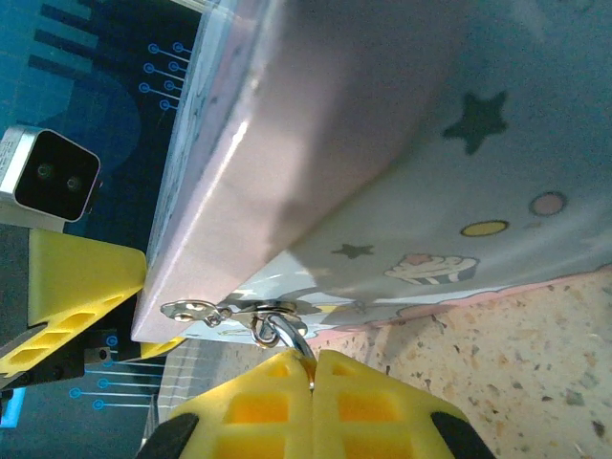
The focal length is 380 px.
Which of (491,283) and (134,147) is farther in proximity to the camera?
(134,147)

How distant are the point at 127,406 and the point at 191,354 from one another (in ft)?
1.15

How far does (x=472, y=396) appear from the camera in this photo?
0.292 feet

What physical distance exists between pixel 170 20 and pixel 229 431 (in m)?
0.79

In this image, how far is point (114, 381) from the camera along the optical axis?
0.65 metres

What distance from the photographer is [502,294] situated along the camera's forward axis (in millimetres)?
86

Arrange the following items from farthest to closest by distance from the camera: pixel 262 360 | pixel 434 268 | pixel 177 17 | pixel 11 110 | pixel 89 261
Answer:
pixel 177 17
pixel 11 110
pixel 262 360
pixel 89 261
pixel 434 268

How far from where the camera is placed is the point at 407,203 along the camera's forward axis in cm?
4.6

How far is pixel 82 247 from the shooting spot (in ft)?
0.45

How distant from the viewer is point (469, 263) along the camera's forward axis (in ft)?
0.22

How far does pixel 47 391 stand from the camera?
609 millimetres

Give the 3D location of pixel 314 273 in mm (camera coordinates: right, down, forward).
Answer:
(1, 8, 71)

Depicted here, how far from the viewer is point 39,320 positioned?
4.84 inches

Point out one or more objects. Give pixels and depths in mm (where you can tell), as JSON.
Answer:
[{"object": "hasp", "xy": [196, 308], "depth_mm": 93}, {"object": "key", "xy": [313, 363], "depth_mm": 84}, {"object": "padlock", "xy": [275, 324], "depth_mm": 98}, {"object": "box", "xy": [402, 143]}]

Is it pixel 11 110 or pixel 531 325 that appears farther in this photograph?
pixel 11 110

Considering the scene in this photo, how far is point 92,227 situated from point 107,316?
1.604 feet

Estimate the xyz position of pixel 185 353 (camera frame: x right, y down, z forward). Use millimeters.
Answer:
(-150, 147, 458)

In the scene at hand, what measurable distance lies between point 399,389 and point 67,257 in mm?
122
